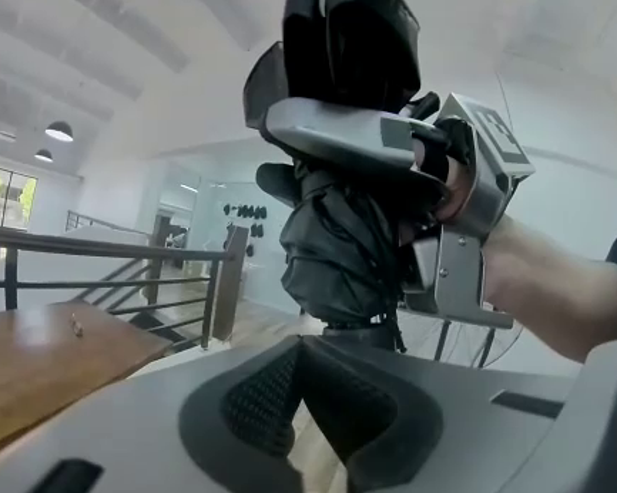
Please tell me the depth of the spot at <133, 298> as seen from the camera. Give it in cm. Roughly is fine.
Roughly 221 centimeters from the viewpoint.
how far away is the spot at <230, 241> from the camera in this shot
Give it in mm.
Around 1859 millimeters.
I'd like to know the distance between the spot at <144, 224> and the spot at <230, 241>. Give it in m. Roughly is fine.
The distance is about 2.36 meters.
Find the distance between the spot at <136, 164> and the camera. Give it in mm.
Maybe 2807 millimeters.
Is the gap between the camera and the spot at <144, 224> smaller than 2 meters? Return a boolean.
false
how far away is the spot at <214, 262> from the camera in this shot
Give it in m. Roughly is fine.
It's 1.68 meters away.
